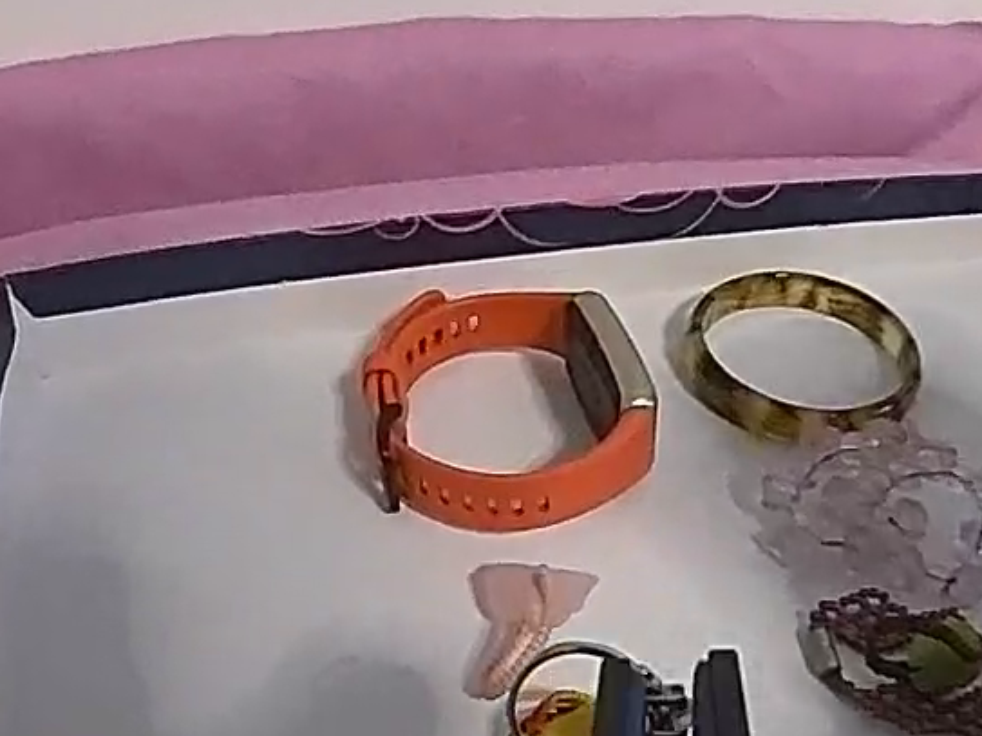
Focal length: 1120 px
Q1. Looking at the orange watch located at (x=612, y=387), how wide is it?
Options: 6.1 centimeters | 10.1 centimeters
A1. 6.1 centimeters

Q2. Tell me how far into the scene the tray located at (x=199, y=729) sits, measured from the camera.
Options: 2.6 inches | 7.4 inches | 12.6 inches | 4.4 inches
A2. 7.4 inches

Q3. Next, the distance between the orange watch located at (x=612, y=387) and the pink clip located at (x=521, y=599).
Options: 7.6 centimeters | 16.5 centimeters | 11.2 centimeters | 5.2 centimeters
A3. 5.2 centimeters

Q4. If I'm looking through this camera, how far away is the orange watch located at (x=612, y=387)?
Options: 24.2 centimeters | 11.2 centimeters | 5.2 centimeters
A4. 24.2 centimeters

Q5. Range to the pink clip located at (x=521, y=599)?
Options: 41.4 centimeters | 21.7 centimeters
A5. 21.7 centimeters

